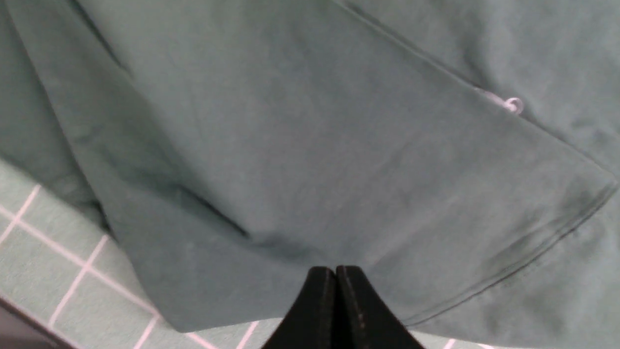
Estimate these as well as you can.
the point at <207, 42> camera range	24 centimeters
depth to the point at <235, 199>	24 centimeters
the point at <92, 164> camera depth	24 centimeters
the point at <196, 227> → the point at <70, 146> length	8 centimeters
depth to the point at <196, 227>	24 centimeters
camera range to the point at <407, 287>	24 centimeters
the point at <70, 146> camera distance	24 centimeters
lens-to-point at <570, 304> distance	24 centimeters
